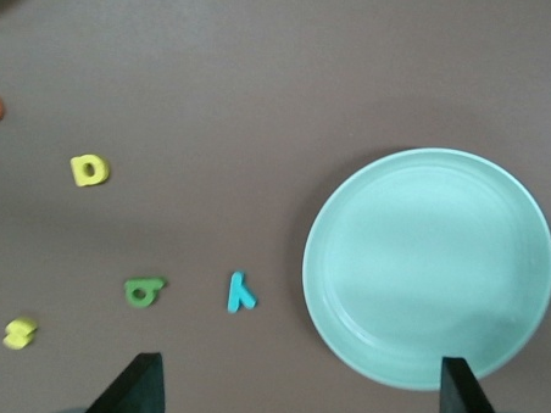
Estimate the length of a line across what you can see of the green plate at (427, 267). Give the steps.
Real span ≈ 19.7 cm
Opposite edges: (307, 301), (550, 233)
Span in pixels = √((550 - 307)² + (301 - 233)²) = 252 px
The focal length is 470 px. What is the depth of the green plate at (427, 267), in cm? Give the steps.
Distance from the camera = focal length · real span / span in pixels = 470 · 19.7 / 252 = 36.7 cm
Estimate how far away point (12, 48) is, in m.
0.371
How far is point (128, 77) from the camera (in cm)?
37.3
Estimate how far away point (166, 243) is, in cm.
39.7
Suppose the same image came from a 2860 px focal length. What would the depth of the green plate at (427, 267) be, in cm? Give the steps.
Distance from the camera = focal length · real span / span in pixels = 2860 · 19.7 / 252 = 223.6 cm
